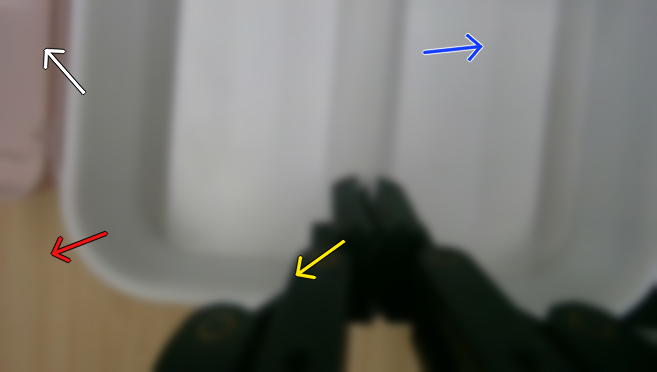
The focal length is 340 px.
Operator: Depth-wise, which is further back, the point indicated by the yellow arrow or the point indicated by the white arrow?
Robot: the point indicated by the white arrow
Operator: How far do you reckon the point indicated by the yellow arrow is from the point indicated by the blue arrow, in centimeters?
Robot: 19.1 cm
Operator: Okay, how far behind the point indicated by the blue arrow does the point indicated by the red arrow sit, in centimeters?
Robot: 11.4 cm
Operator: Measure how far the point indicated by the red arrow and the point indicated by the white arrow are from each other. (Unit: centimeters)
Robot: 20.7 cm
